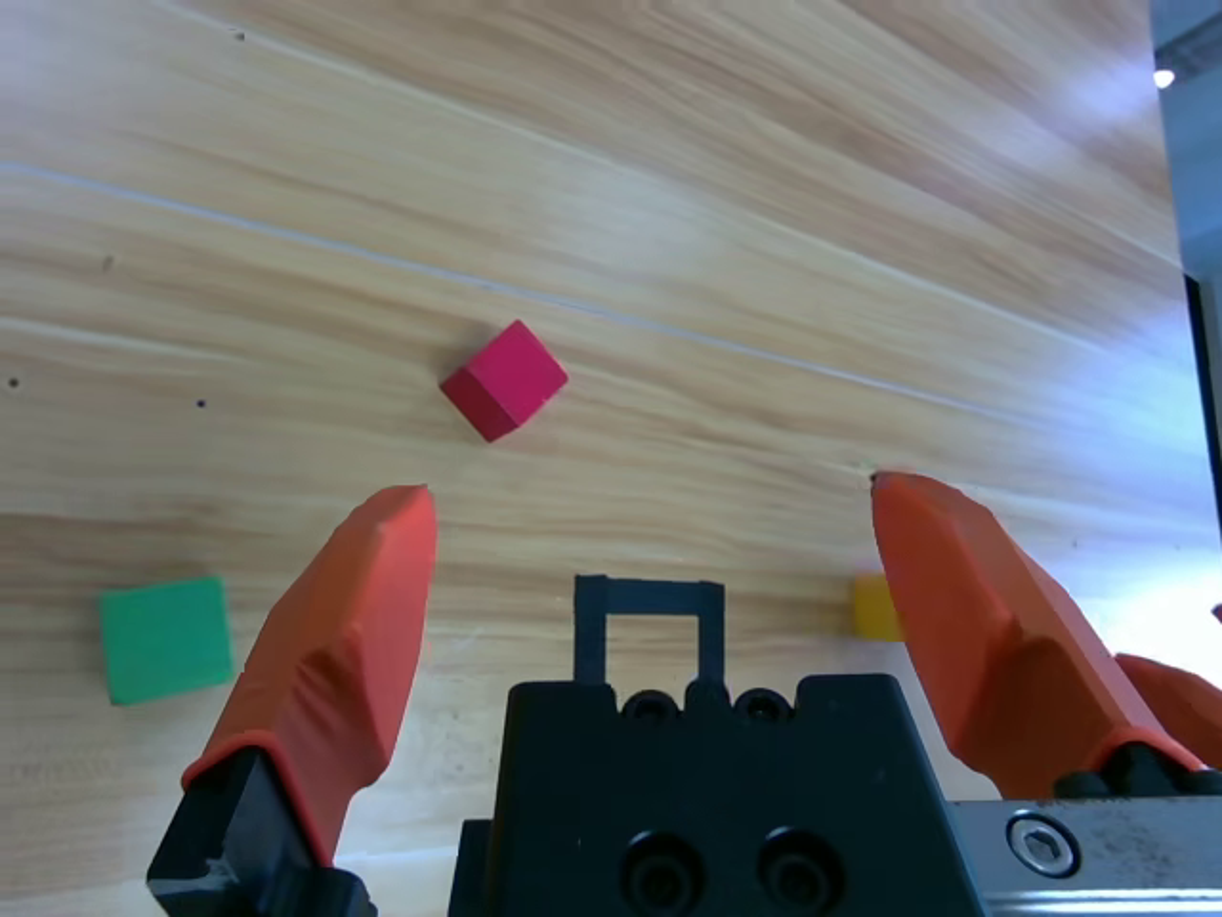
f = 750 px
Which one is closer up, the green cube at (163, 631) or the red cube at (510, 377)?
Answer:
The green cube
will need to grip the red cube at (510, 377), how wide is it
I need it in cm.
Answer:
5.3 centimeters
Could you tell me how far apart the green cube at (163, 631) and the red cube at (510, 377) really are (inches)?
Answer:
7.1 inches
